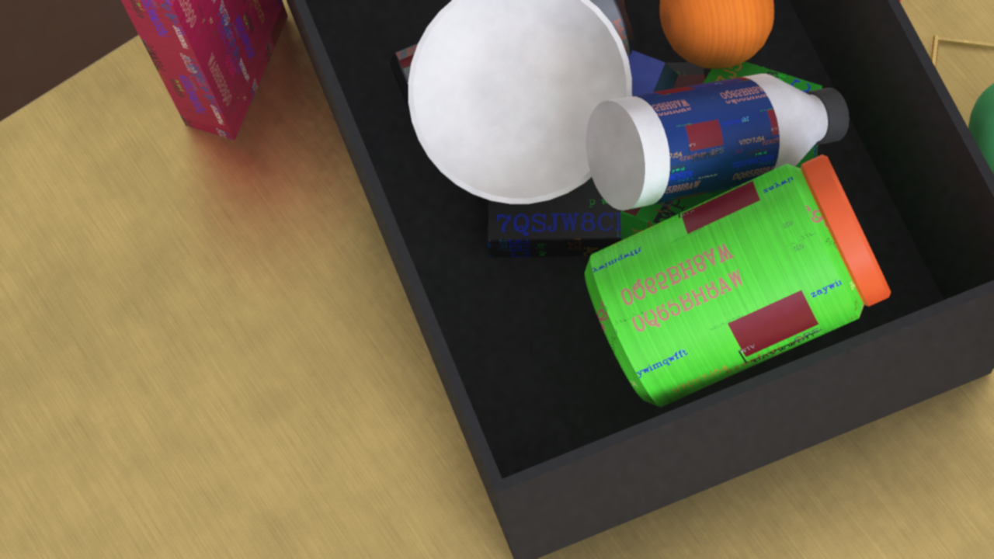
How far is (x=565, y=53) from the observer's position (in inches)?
43.30

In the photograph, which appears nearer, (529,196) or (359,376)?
(529,196)

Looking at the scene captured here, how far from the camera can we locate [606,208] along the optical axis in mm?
1180

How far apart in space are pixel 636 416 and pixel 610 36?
0.232 metres

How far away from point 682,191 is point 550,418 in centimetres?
19.7

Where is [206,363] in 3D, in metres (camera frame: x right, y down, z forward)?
(-0.176, 0.051, 1.197)

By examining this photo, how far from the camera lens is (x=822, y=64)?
1234 mm

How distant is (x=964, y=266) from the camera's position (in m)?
1.112

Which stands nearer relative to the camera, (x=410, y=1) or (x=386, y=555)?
(x=386, y=555)

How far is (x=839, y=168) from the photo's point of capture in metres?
1.209

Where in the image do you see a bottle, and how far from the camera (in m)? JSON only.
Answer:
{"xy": [705, 137], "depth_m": 1.022}

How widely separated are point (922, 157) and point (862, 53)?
0.076 m

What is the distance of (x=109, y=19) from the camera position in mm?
1870

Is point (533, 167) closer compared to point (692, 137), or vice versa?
point (692, 137)

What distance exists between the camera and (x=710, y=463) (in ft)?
3.592

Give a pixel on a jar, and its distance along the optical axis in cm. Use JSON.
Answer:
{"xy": [734, 281], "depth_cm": 97.7}

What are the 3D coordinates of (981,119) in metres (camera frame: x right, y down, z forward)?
(0.285, -0.094, 1.163)

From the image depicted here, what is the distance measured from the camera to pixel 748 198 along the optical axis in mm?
992

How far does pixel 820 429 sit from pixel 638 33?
11.35 inches
